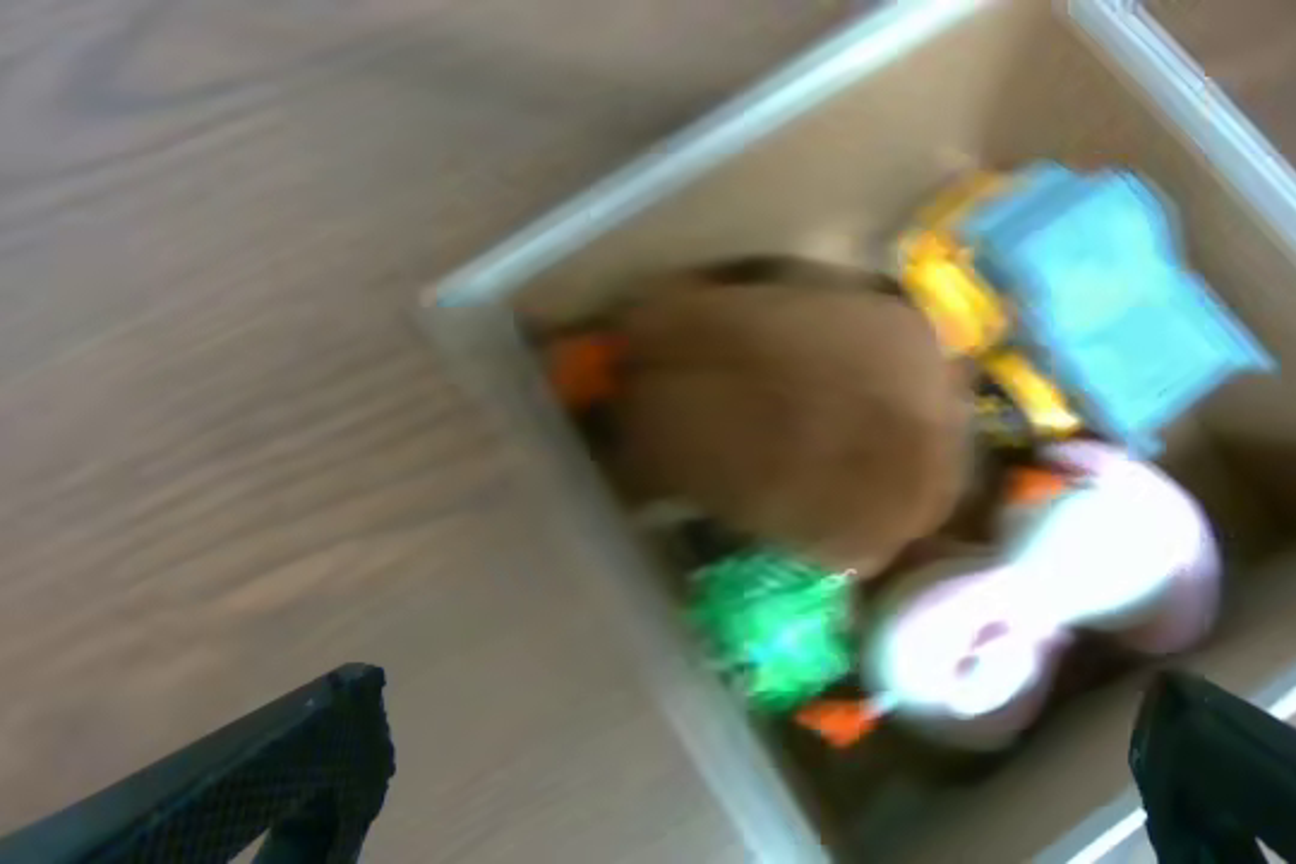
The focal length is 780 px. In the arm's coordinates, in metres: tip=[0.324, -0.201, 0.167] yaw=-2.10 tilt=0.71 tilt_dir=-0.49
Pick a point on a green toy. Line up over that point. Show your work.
Green toy: pixel (781, 618)
Going straight down, the gripper lands at: (762, 668)
Gap right in the image ≈ 0.005 m
Gap up in the image ≈ 0.015 m
Image right, in the arm's axes = (cos(yaw), sin(yaw)) = (cos(-2.10), sin(-2.10)) = (-0.505, -0.863)
Image up, in the arm's axes = (-sin(yaw), cos(yaw)) = (0.863, -0.505)
Move = gap right × image right + gap up × image up = 0.005 × (-0.505, -0.863) + 0.015 × (0.863, -0.505) = (0.010, -0.012) m
Goal = tip + move = (0.324, -0.201) + (0.010, -0.012) = (0.334, -0.213) m
Length of the move = √(0.010² + (-0.012)²) = 0.016 m
Lined up already (within 0.02 m)? 0.016 < 0.02, so yes
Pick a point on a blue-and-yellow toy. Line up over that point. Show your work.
Blue-and-yellow toy: pixel (1093, 286)
Going straight down, the gripper lands at: (762, 668)
Gap right in the image ≈ 0.090 m
Gap up in the image ≈ 0.101 m
Image right, in the arm's axes = (cos(yaw), sin(yaw)) = (cos(-2.10), sin(-2.10)) = (-0.505, -0.863)
Image up, in the arm's axes = (-sin(yaw), cos(yaw)) = (0.863, -0.505)
Move = gap right × image right + gap up × image up = 0.090 × (-0.505, -0.863) + 0.101 × (0.863, -0.505) = (0.042, -0.129) m
Goal = tip + move = (0.324, -0.201) + (0.042, -0.129) = (0.366, -0.330) m
Length of the move = √(0.042² + (-0.129)²) = 0.136 m
Lined up already (within 0.02 m)? 0.136 ≥ 0.02, so no
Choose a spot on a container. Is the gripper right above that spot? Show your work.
Container: pixel (673, 186)
Going straight down, the gripper lands at: (762, 668)
Gap right in the image ≈ -0.023 m
Gap up in the image ≈ 0.122 m
Image right, in the arm's axes = (cos(yaw), sin(yaw)) = (cos(-2.10), sin(-2.10)) = (-0.505, -0.863)
Image up, in the arm's axes = (-sin(yaw), cos(yaw)) = (0.863, -0.505)
Move = gap right × image right + gap up × image up = -0.023 × (-0.505, -0.863) + 0.122 × (0.863, -0.505) = (0.117, -0.042) m
Goal = tip + move = (0.324, -0.201) + (0.117, -0.042) = (0.441, -0.243) m
Length of the move = √(0.117² + (-0.042)²) = 0.124 m
Lined up (within 0.02 m)? 0.124 ≥ 0.02, so no
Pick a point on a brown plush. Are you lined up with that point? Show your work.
Brown plush: pixel (793, 421)
Going straight down, the gripper lands at: (762, 668)
Gap right in the image ≈ 0.008 m
Gap up in the image ≈ 0.061 m
Image right, in the arm's axes = (cos(yaw), sin(yaw)) = (cos(-2.10), sin(-2.10)) = (-0.505, -0.863)
Image up, in the arm's axes = (-sin(yaw), cos(yaw)) = (0.863, -0.505)
Move = gap right × image right + gap up × image up = 0.008 × (-0.505, -0.863) + 0.061 × (0.863, -0.505) = (0.049, -0.038) m
Goal = tip + move = (0.324, -0.201) + (0.049, -0.038) = (0.373, -0.239) m
Length of the move = √(0.049² + (-0.038)²) = 0.062 m
Lined up (within 0.02 m)? 0.062 ≥ 0.02, so no
